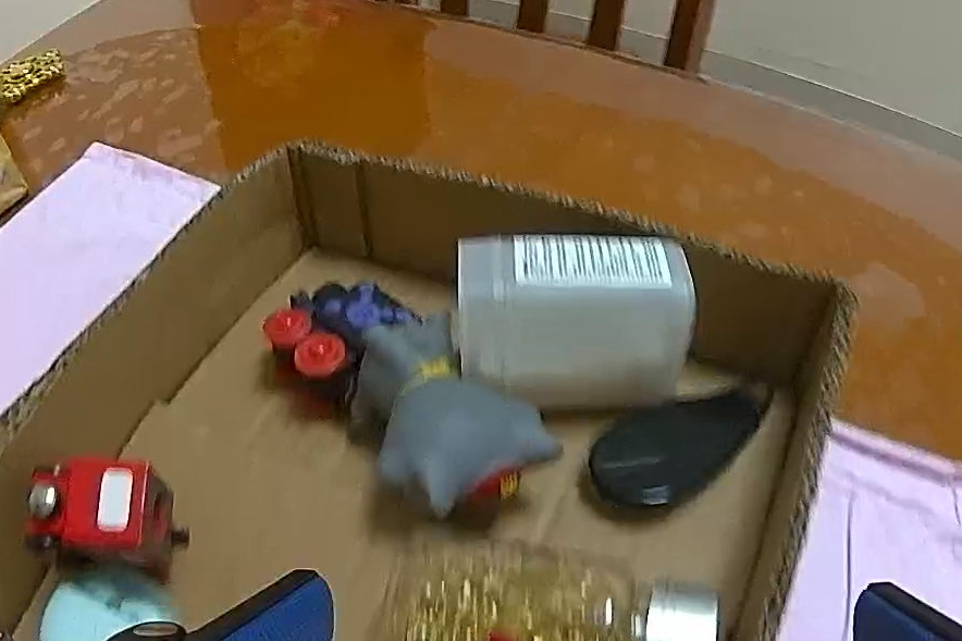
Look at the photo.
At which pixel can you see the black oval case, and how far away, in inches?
(679, 451), 11.8 inches
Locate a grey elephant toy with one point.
(451, 434)
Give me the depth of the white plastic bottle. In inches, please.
11.1 inches.
